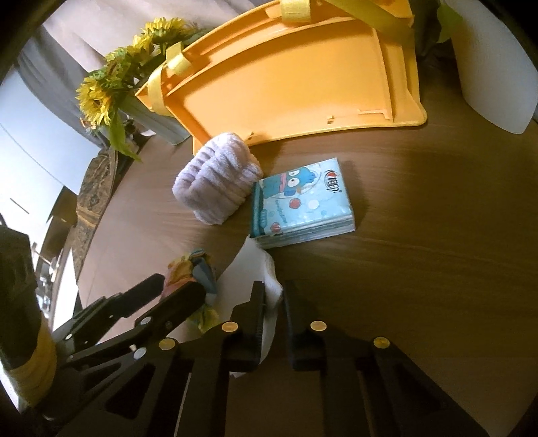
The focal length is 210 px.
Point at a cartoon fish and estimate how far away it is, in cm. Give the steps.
Pixel: (290, 182)
Edges: (262, 191), (315, 176)
Span in the image = sqrt((315 - 262)^2 + (191 - 176)^2) = 55 px
True span: about 4.0 cm
Distance = focal length * true span / span in the image = 210 * 4.0 / 55 = 15.3 cm
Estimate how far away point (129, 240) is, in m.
0.285
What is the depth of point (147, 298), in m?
0.139
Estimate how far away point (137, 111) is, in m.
0.269
